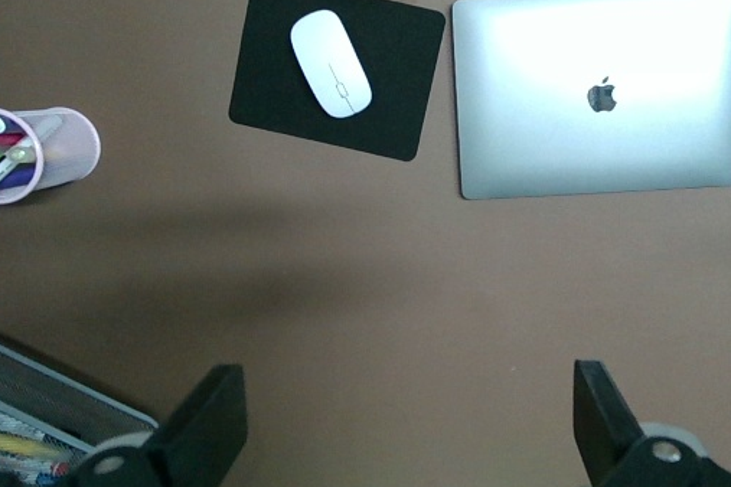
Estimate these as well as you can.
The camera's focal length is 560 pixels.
Measure the silver-grey laptop at [610, 91] to the white mouse at [322, 45], straight line. Answer in centimetres.
30.2 centimetres
check: width of the white mouse < 2.8 centimetres? True or false?
false
What's the depth of the silver-grey laptop in this frame? Answer in centimetres.
58.5 centimetres
The length of the white mouse is what? Answer in centimetres.
11.0 centimetres
